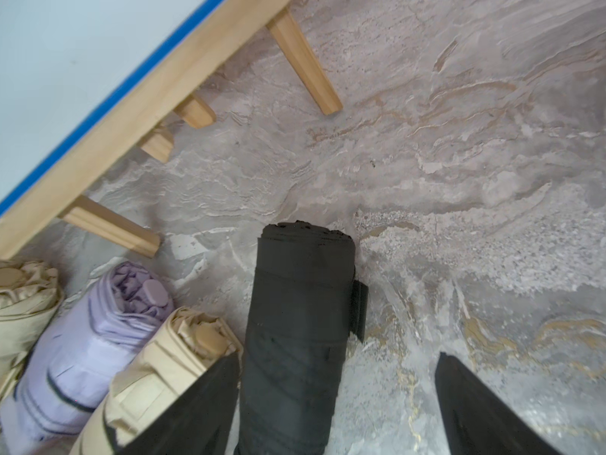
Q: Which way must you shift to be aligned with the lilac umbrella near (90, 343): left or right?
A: left
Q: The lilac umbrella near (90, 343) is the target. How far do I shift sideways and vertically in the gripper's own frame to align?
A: 164 mm left; 51 mm down
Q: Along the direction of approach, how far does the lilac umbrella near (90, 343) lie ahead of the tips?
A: 52 mm
